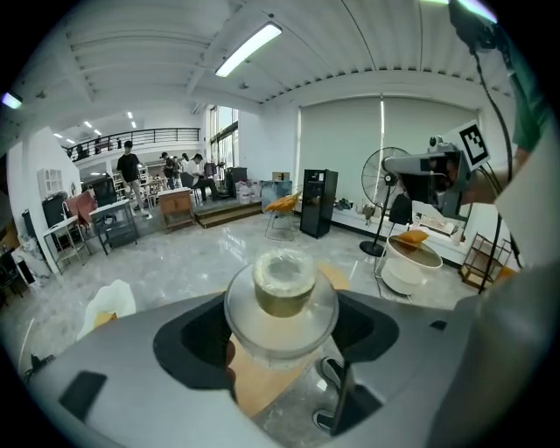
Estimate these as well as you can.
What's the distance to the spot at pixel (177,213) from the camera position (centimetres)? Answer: About 249.8 cm
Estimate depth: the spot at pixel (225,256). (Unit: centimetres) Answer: About 167.3 cm
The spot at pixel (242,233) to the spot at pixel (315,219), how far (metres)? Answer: About 1.309 m
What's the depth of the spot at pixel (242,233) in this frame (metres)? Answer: About 2.358 m
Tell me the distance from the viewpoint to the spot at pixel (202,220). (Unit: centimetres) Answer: About 264.3 cm
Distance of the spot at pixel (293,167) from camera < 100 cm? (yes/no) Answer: No
